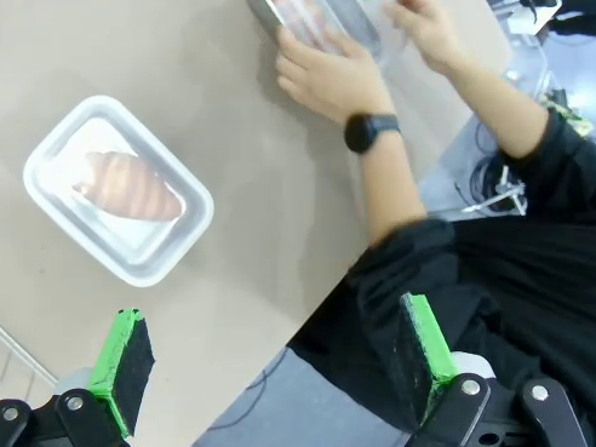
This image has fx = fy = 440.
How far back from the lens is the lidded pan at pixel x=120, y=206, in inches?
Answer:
17.6 inches
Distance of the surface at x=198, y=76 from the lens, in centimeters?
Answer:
51.3 centimeters
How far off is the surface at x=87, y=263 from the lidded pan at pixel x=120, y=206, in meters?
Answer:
0.085 meters
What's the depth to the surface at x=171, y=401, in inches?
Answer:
20.8 inches
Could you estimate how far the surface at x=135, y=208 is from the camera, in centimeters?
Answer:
45.8 centimeters
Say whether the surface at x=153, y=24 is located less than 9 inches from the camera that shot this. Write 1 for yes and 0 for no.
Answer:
0
